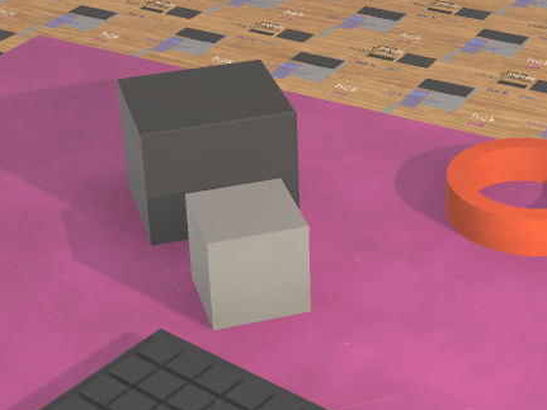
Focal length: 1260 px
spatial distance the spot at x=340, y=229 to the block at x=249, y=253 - 11.3 cm.
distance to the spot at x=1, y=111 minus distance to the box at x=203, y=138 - 18.8 cm.
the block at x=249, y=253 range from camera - 64.6 cm.
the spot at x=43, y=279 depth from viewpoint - 71.2 cm.
